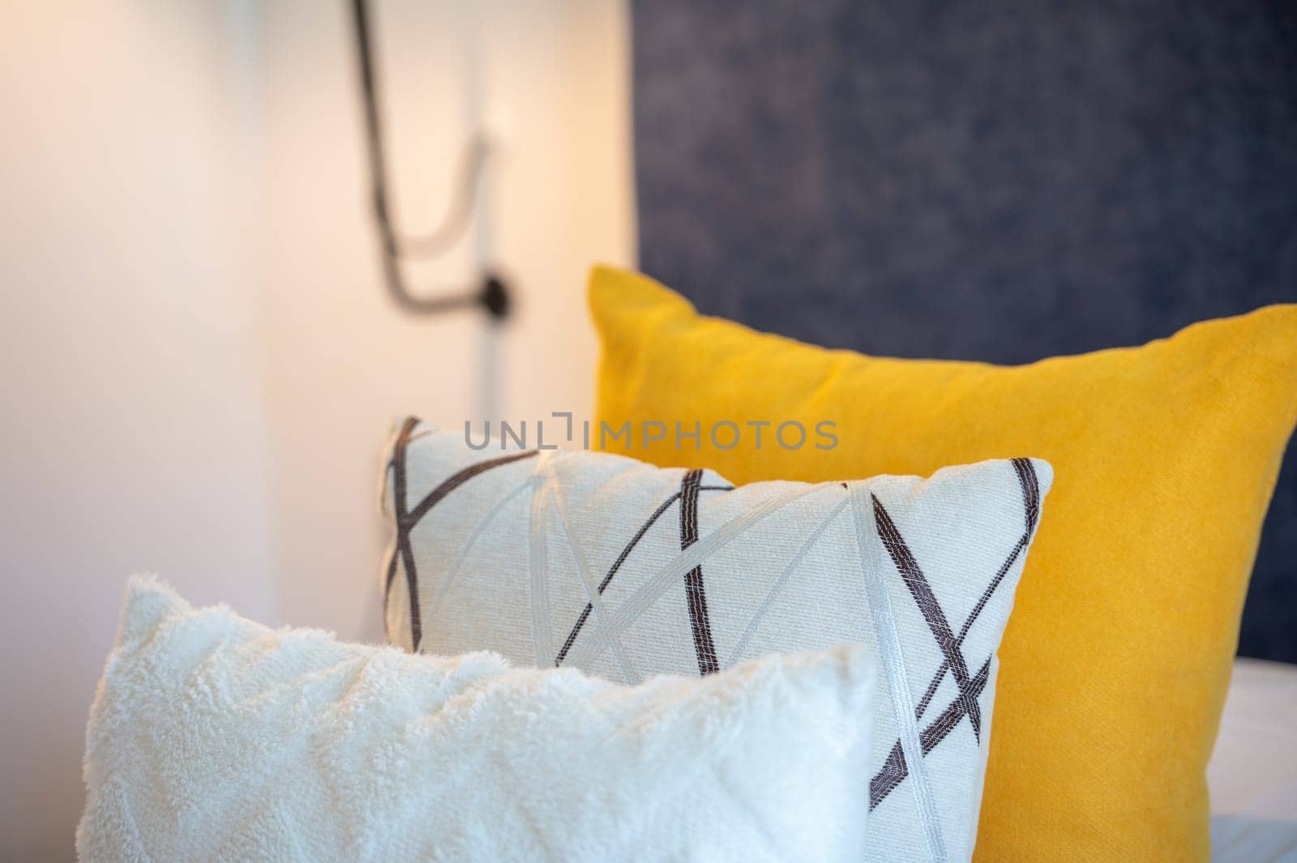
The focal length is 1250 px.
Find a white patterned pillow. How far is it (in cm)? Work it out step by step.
Pixel: (460, 754)
Edges: (90, 735), (862, 767)
Apparent size = √((862 − 90)² + (767 − 735)²) = 773 px
Real size ≈ 44.0 cm
Depth = focal length × real size ÷ apparent size = 1250 × 44.0 ÷ 773 = 71.2 cm
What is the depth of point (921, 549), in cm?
81.4
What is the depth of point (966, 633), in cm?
81.1
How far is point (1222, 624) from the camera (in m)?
0.971
